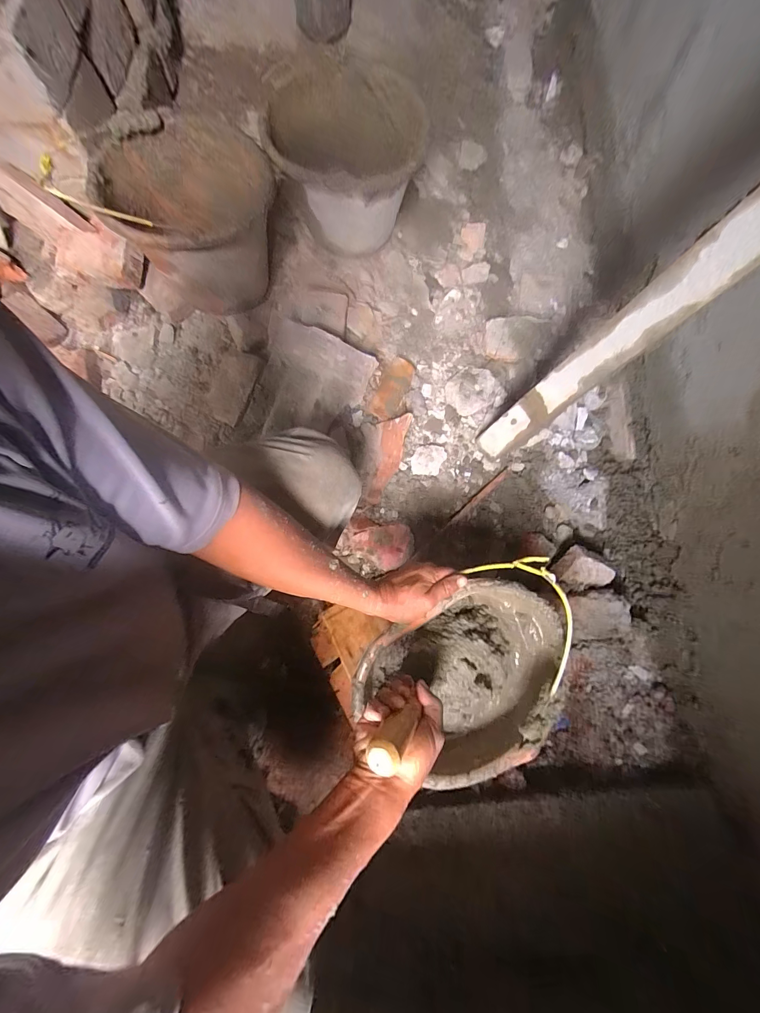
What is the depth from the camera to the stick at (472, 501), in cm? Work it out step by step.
Opposite edges: (444, 528), (508, 469)
Physical size parallel to the image plane: about 18.0 cm
Size in the image = sqrt((508 - 444)^2 + (528 - 469)^2) = 87 px
Focal length: about 360 px
Distance = focal length * physical size / size in the image = 360 * 18.0 / 87 = 74.5 cm
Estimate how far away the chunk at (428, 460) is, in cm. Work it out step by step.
Opposite edges: (410, 459), (446, 459)
Physical size parallel to the image plane: about 7.5 cm
Size in the image = 446 - 410 = 36 px
Distance = focal length * physical size / size in the image = 360 * 7.5 / 36 = 75.0 cm
